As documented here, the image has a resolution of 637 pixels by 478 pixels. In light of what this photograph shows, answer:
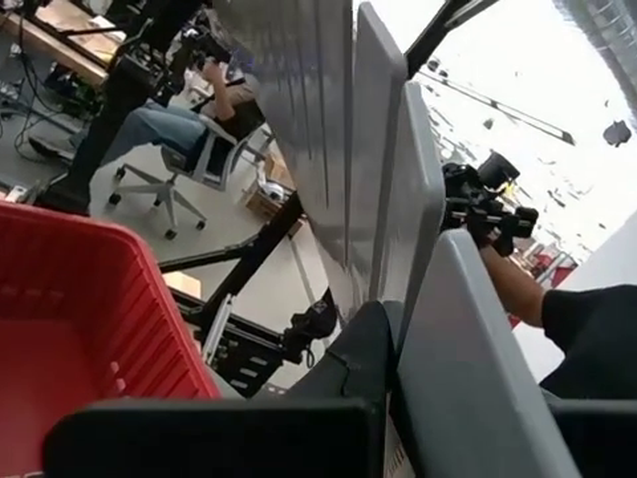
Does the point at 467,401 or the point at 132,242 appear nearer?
the point at 467,401

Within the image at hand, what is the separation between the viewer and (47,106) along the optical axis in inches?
109.79

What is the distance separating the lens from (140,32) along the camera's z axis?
0.740m

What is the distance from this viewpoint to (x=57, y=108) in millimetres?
2848

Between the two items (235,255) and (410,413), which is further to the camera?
(235,255)

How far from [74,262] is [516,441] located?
692 mm

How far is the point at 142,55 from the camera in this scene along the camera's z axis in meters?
0.745

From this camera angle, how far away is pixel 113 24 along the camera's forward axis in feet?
7.583

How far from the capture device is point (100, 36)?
83.81 inches

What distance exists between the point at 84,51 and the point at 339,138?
2265mm

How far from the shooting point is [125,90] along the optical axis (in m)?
0.747

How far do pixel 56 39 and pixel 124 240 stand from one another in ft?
5.640

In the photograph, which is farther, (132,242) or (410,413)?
(132,242)

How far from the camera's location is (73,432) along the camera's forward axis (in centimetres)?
3.6

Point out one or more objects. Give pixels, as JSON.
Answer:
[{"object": "swivel office chair", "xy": [191, 167]}]

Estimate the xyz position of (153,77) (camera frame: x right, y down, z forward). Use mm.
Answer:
(-277, -272, 749)

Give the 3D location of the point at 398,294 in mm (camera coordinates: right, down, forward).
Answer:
(16, 11, 86)
